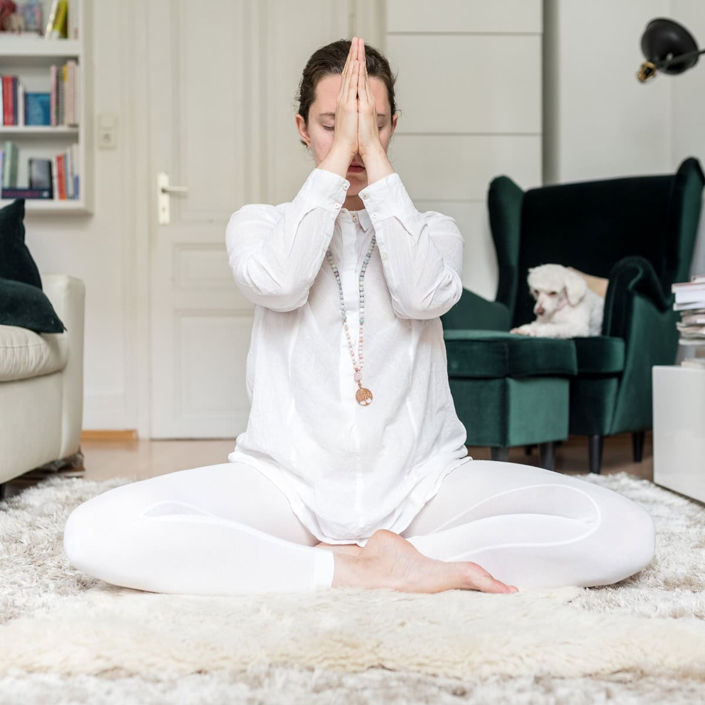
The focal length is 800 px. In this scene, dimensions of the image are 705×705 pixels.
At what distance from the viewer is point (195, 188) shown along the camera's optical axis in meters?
3.97

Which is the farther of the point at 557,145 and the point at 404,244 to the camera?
the point at 557,145

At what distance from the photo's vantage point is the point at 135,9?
3922 millimetres

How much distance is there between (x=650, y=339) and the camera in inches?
112

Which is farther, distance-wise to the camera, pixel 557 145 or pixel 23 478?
pixel 557 145

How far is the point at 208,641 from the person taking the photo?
96cm

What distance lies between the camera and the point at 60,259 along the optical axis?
13.1ft

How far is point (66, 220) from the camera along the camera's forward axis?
3975mm

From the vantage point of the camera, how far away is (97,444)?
3.78 m

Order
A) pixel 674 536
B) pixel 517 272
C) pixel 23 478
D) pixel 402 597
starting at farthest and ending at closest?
pixel 517 272 → pixel 23 478 → pixel 674 536 → pixel 402 597

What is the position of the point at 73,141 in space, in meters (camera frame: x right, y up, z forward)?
(-1.38, 1.05, 3.97)

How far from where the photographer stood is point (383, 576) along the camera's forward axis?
1.15 meters

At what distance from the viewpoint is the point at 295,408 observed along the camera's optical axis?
1.28 meters

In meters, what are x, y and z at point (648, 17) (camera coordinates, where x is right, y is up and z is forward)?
(1.36, 1.53, 3.65)

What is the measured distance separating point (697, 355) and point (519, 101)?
178 centimetres

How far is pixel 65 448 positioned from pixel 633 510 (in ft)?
6.17

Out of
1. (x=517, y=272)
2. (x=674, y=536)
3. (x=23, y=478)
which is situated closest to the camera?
(x=674, y=536)

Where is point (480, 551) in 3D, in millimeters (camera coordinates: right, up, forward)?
(191, -299, 1196)

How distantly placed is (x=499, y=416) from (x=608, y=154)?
5.96ft

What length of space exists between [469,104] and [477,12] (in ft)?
1.35

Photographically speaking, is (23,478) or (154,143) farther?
(154,143)

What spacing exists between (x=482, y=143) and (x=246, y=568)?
289cm

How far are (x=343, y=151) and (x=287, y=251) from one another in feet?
0.60
